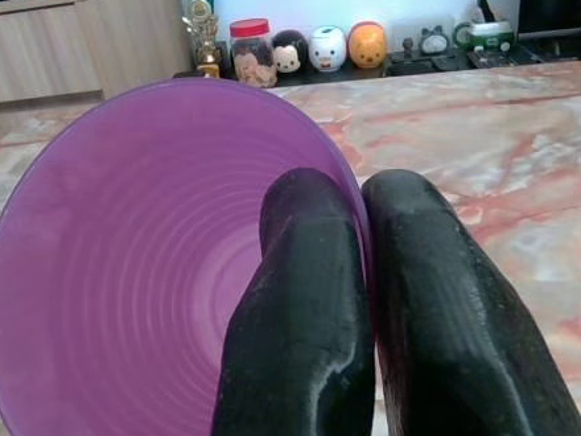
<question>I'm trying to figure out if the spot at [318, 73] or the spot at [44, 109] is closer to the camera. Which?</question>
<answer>spot at [44, 109]</answer>
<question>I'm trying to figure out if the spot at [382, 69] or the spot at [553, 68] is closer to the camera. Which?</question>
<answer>spot at [553, 68]</answer>
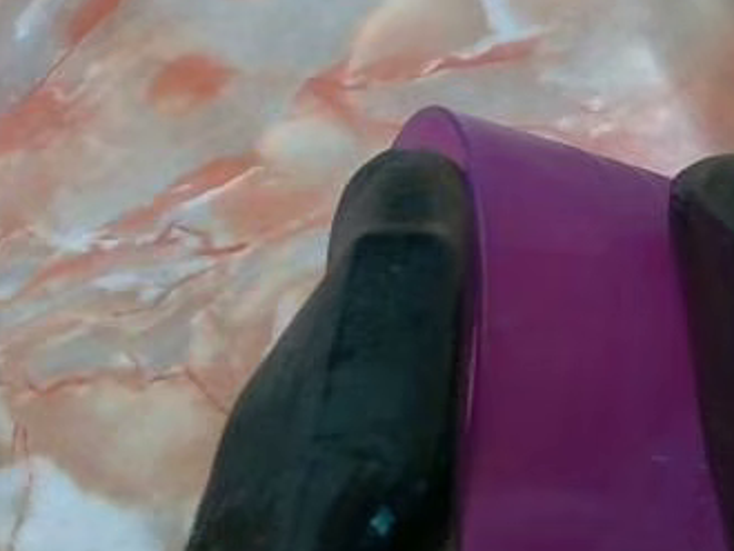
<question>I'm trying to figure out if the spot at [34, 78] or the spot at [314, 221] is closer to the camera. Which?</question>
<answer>spot at [314, 221]</answer>
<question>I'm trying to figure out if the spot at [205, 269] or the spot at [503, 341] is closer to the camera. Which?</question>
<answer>spot at [503, 341]</answer>
